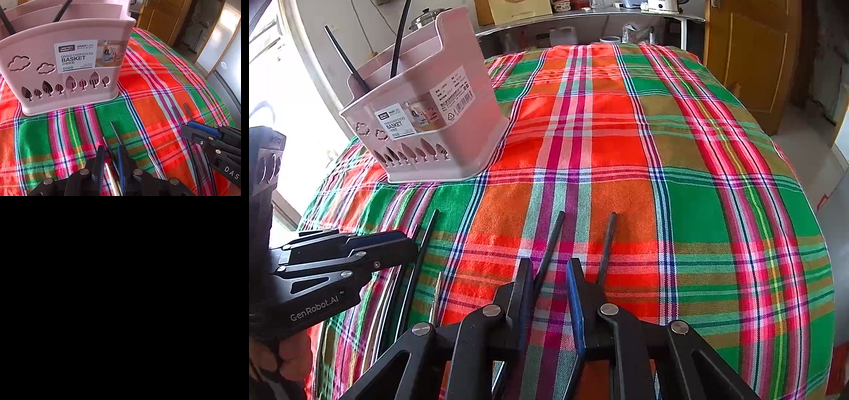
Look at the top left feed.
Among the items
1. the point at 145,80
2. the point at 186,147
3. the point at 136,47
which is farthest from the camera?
the point at 136,47

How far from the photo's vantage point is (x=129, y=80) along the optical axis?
0.651 ft

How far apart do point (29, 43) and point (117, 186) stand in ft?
0.518

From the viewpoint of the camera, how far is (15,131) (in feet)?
0.337

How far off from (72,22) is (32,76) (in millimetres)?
66

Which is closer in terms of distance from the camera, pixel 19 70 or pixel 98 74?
pixel 19 70

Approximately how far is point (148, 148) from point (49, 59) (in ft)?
0.475

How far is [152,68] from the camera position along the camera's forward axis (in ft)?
0.795

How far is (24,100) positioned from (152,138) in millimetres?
170

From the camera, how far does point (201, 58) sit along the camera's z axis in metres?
2.156

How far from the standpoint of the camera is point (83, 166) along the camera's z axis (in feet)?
0.334

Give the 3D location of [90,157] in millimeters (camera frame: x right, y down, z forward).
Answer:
(-32, 61, 109)

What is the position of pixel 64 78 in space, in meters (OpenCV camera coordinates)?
(-0.059, -0.023, 0.115)

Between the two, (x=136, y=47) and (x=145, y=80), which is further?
(x=136, y=47)

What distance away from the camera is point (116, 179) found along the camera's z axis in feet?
0.331

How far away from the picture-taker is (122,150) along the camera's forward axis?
101 millimetres

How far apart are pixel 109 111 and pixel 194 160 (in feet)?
0.472

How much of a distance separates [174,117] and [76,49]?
0.526ft

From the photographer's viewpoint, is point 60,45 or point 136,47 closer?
point 60,45

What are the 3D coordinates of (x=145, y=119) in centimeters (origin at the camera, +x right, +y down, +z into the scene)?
(3.4, 2.9, 15.5)

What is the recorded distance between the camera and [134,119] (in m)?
0.153

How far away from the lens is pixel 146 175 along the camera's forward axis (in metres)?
0.065

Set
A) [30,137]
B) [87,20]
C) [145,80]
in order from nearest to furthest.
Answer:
[87,20]
[30,137]
[145,80]
